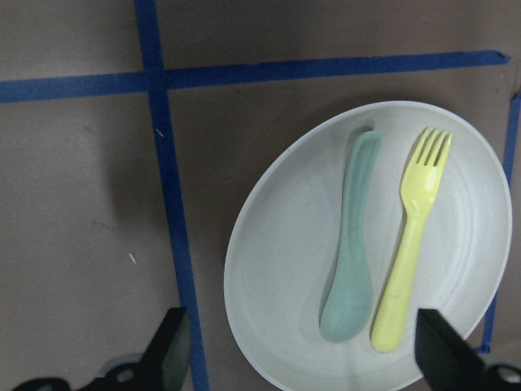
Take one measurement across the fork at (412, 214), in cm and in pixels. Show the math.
Physical size ≈ 16.4 cm
Endpoints: (378, 351), (434, 129)
Size in pixels = sqrt((434 - 378)^2 + (351 - 129)^2) = 229 px
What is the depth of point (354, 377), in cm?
28.5
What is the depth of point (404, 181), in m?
0.248
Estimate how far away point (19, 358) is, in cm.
21.9
